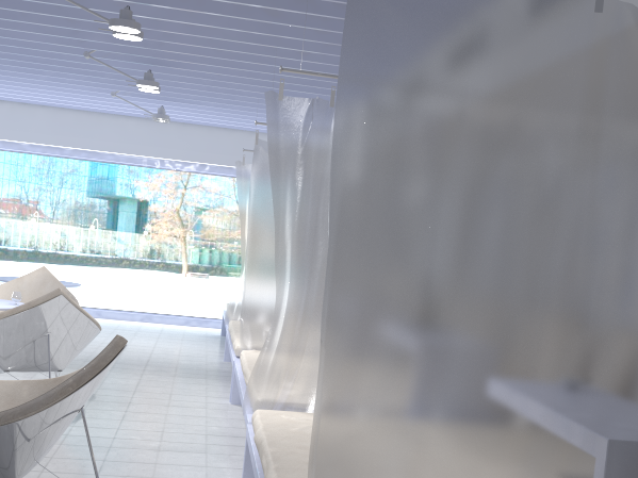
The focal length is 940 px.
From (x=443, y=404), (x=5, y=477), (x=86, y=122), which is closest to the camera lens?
(x=443, y=404)

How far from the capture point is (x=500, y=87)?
232 centimetres

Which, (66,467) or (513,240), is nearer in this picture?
(513,240)

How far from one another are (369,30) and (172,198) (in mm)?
11251

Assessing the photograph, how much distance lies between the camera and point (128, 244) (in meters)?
13.2

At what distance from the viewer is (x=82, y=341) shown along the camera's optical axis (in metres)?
6.00

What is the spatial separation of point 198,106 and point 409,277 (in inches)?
321

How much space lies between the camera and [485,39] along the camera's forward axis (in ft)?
7.58

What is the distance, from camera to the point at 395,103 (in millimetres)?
2261

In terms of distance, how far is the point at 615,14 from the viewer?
2.35 m

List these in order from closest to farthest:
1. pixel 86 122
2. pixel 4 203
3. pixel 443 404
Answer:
pixel 443 404, pixel 86 122, pixel 4 203

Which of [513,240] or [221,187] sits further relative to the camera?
[221,187]

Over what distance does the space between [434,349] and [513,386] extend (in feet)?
0.73

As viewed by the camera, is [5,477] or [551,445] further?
[5,477]

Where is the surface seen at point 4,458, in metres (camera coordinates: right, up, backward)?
(-1.09, -0.76, -3.30)

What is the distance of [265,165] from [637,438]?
180 inches

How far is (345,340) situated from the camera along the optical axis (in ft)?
7.48

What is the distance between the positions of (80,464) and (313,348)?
1.26 meters

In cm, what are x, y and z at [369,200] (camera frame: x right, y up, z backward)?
(12, 9, -226)

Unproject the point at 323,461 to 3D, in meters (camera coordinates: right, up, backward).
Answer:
(0.01, -0.54, -2.26)

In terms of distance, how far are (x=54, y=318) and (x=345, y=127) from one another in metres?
3.93

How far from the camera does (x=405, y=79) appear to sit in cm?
227

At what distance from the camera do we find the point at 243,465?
442cm
